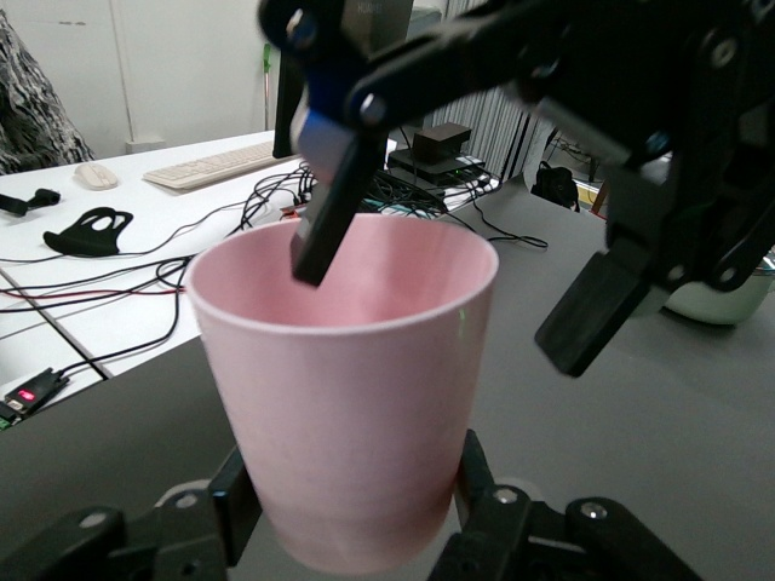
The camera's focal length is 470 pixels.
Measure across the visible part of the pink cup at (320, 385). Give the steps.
Physical size ≈ 6.1 cm
Opposite edges: (210, 366), (469, 412)
Size in pixels = √((469 − 210)² + (412 − 366)²) = 263 px
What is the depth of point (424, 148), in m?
1.28
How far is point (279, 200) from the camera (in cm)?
107.5
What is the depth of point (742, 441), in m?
0.68
